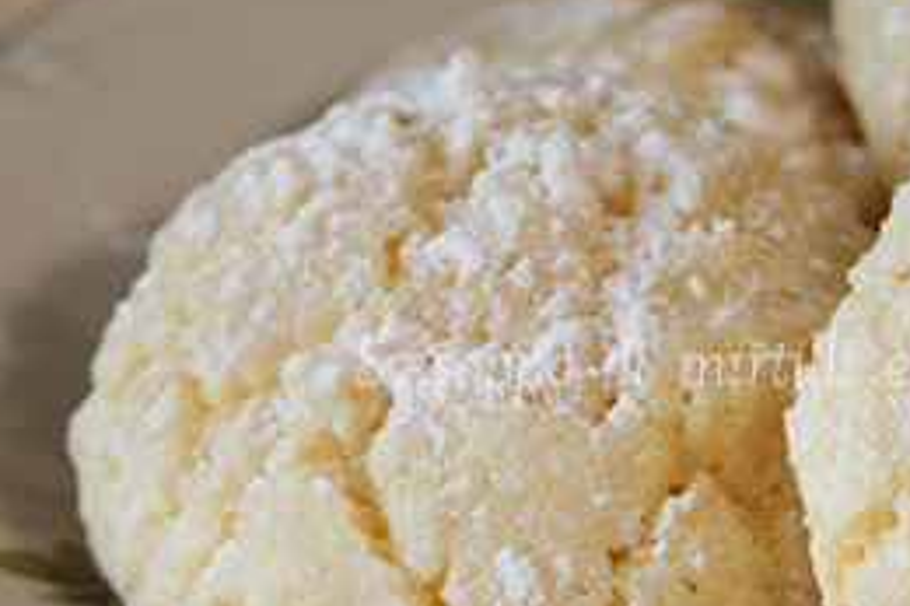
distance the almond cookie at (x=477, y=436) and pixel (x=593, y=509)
I get 1.0 cm.
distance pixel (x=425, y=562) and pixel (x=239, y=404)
I get 2.0 cm.
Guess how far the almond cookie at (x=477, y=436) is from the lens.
35.6 cm from the camera.
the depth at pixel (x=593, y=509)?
It's about 35.3 cm away.
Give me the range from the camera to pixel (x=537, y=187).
That's 36.8 cm.
